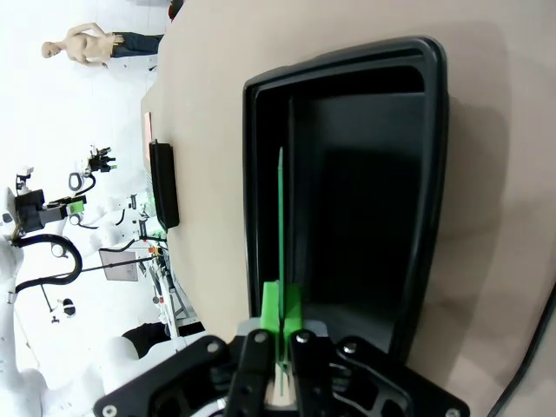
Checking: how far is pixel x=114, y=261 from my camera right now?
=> The camera is 245 centimeters from pixel x=114, y=261.
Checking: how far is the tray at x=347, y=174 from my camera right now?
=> The camera is 16 centimeters from the tray at x=347, y=174.
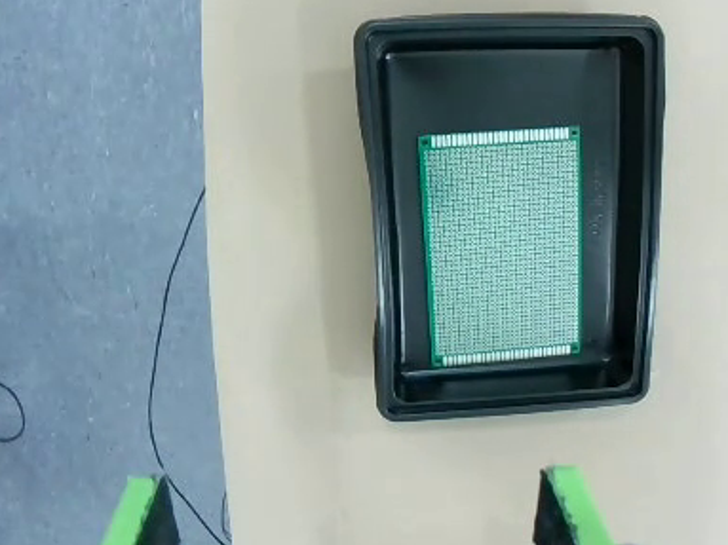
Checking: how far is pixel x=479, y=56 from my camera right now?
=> The camera is 30 centimeters from pixel x=479, y=56.
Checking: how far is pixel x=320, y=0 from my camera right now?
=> The camera is 30 centimeters from pixel x=320, y=0.
